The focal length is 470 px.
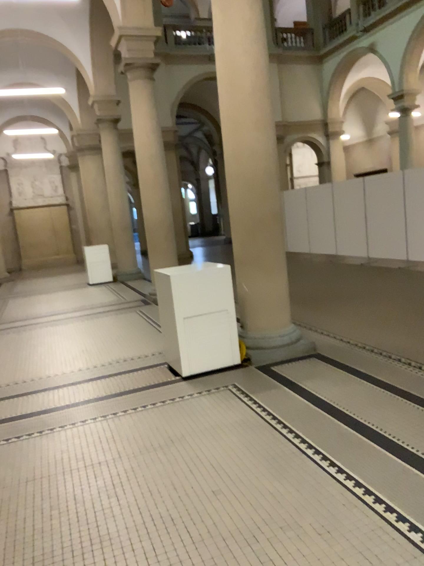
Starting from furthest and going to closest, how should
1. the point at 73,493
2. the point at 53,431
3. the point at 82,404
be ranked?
the point at 82,404, the point at 53,431, the point at 73,493

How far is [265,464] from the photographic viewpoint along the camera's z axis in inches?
109

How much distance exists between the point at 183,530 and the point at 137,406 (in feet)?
5.52

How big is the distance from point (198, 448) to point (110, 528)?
0.83 metres

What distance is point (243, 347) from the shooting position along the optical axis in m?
4.73

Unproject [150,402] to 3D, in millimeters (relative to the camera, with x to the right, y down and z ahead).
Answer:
(-521, 1004, 3926)

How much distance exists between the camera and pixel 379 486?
2.43 m

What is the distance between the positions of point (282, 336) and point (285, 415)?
4.84ft

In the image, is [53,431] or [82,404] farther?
[82,404]

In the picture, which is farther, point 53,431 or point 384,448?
point 53,431

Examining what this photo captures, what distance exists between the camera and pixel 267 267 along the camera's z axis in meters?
4.68

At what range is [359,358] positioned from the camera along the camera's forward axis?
4.37m

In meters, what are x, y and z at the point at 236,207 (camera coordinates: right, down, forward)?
(0.23, -0.71, 4.60)

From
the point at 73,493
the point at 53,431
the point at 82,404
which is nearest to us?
the point at 73,493

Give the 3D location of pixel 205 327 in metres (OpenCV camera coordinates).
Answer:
(-0.07, 0.43, 4.44)

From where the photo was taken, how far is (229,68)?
4.41m

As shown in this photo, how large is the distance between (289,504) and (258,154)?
312 cm

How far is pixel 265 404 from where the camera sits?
3.61 m

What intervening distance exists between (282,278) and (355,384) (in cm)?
137

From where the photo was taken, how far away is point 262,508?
237 centimetres

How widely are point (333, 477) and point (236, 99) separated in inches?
133

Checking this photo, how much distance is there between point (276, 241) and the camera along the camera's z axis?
4.72 metres
